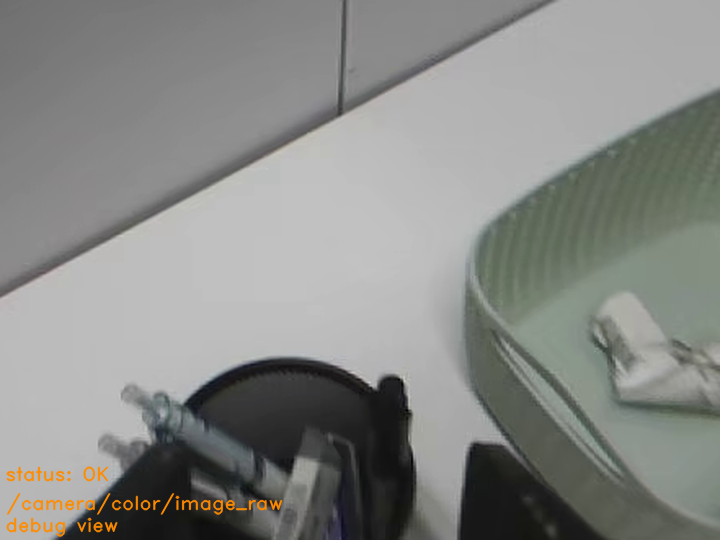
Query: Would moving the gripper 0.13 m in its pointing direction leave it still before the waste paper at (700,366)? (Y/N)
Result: Y
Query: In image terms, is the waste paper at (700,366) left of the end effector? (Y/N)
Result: N
